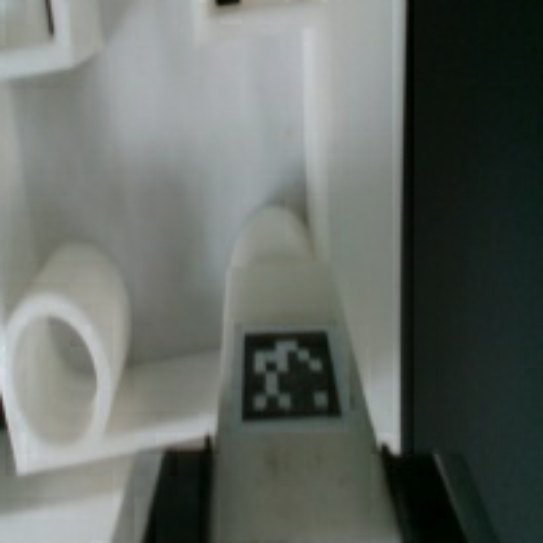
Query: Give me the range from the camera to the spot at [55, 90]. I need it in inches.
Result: About 5.3 in from the camera.
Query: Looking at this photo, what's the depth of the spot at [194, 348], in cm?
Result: Its depth is about 15.8 cm.
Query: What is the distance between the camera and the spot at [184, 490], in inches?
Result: I'd say 2.8 in.
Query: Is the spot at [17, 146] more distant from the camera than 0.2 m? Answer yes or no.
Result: no
